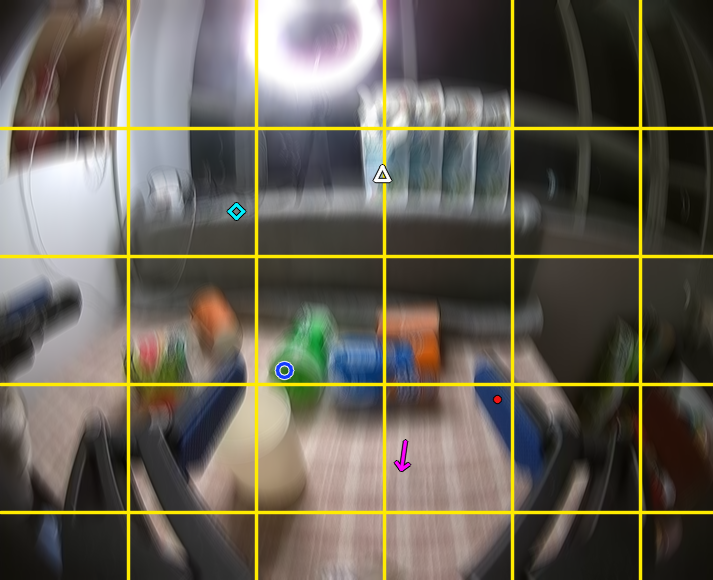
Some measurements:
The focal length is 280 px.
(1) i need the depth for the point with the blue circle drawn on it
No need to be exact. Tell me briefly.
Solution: Somewhere near 28 cm.
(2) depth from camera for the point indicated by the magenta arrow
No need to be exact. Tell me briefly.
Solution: Approximately 21 cm.
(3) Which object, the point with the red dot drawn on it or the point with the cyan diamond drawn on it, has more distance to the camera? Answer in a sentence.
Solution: The point with the cyan diamond drawn on it, I'd say.
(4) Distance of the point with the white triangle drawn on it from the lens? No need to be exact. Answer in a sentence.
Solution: It's roughly 48 cm from the lens.
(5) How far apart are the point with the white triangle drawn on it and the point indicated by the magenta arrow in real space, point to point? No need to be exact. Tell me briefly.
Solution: 46 cm or so.
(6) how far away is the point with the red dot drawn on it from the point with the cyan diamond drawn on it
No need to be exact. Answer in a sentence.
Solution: The distance is about 46 cm.
